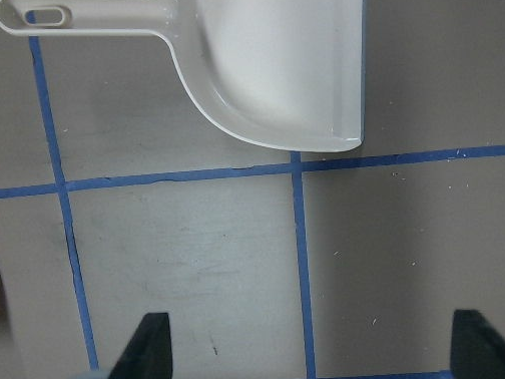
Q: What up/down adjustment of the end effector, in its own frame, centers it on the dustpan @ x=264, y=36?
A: 13.0 cm up.
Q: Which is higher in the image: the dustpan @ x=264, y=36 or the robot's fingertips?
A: The dustpan @ x=264, y=36.
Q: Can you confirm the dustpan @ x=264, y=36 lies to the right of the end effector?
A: No.
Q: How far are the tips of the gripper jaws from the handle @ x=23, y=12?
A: 33.7 cm.
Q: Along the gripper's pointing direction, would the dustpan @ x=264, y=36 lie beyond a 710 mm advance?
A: No.
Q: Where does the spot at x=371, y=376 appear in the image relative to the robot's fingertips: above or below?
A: Below.
